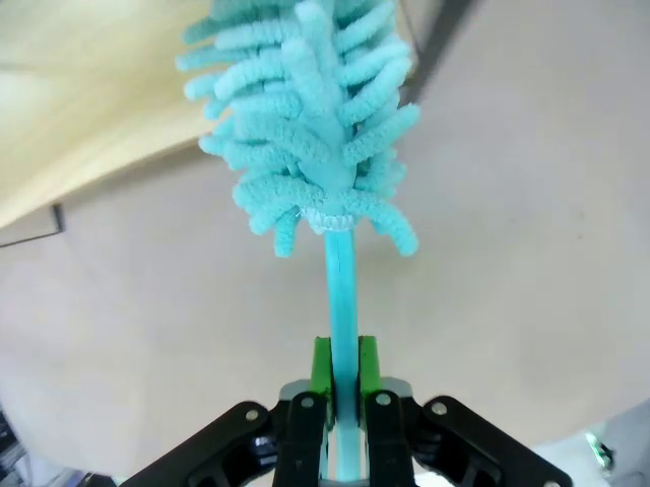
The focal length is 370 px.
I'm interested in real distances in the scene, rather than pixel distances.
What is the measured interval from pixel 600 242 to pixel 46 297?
2.214ft

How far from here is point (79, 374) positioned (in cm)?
41.6

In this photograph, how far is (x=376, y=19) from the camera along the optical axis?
10.4cm

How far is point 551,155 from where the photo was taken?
0.960 ft

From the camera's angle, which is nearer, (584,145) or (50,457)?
(584,145)

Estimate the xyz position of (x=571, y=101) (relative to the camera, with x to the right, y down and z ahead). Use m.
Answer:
(0.241, -0.147, 0.278)

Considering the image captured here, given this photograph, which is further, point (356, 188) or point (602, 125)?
point (602, 125)

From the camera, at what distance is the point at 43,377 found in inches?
17.05

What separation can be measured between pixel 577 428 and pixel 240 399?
42.3 centimetres

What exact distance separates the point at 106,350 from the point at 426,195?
1.366 feet

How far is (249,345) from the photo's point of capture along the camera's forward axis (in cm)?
36.8

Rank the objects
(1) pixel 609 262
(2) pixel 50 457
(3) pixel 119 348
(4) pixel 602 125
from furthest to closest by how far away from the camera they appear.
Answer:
(2) pixel 50 457 > (3) pixel 119 348 > (1) pixel 609 262 > (4) pixel 602 125

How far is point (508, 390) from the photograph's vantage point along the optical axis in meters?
0.346

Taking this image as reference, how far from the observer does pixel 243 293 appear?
1.170ft

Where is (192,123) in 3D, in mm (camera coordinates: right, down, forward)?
(-65, -64, 166)

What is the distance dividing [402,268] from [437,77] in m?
0.179

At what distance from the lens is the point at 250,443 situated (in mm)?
95

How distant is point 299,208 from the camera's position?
12.1 centimetres

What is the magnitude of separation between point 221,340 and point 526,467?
1.122ft

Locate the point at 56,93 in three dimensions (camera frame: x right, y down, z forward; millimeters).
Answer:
(-169, -100, 171)

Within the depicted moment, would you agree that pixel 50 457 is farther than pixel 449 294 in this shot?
Yes

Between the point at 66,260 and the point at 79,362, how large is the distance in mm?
147

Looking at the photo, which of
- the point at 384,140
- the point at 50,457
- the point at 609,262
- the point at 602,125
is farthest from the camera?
the point at 50,457
